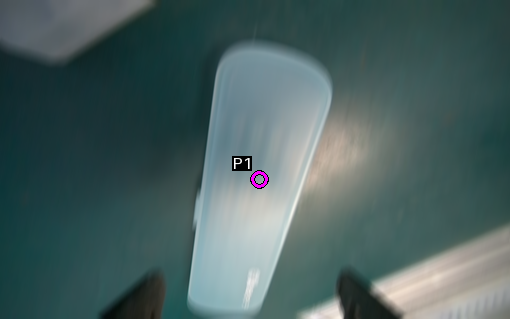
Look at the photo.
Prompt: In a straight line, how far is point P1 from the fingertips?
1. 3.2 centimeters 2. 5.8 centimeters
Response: 2

